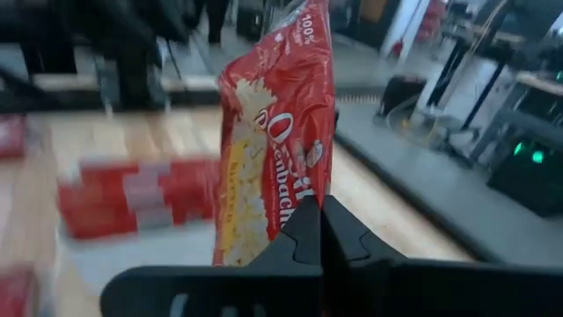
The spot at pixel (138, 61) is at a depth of 552 millimeters.
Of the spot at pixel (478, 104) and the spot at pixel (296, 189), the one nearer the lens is the spot at pixel (296, 189).
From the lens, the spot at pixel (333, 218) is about 84 millimeters away.
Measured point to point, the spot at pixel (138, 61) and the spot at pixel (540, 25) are 3198 millimeters apart.
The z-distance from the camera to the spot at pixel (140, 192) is 243 millimeters.
